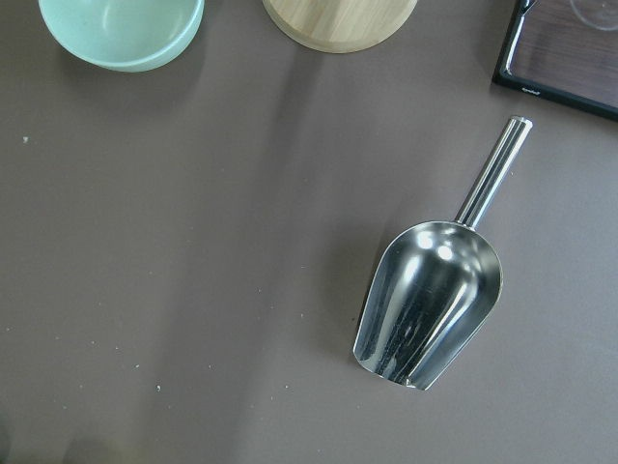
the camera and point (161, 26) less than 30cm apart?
No.
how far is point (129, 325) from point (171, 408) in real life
Around 8.2cm.
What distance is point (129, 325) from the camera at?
Around 39.9cm.
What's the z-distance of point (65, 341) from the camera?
Around 39.9cm.
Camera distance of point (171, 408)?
Around 39.4cm.
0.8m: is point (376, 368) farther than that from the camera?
No.
